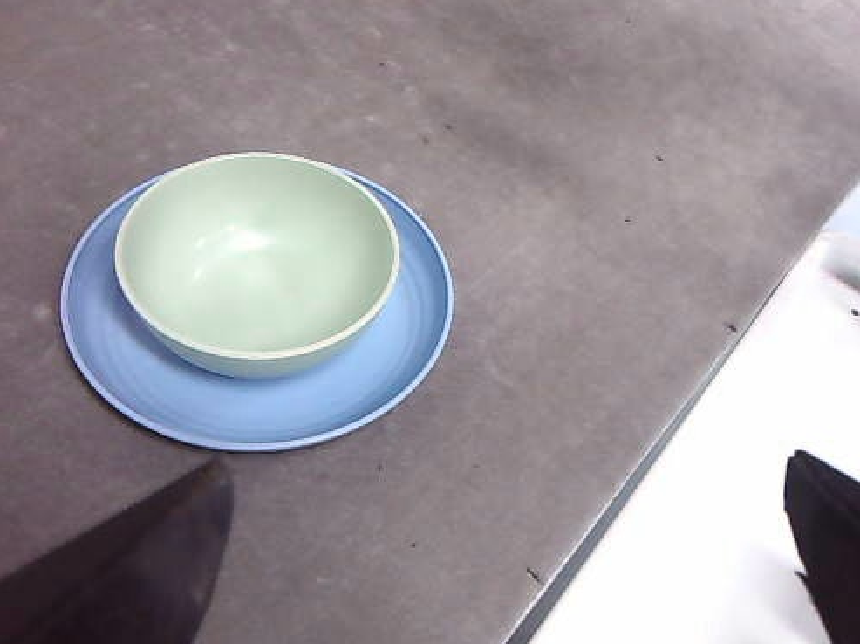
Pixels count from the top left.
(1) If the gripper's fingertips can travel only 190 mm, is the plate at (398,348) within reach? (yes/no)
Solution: no
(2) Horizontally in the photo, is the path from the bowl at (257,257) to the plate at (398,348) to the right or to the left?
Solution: right
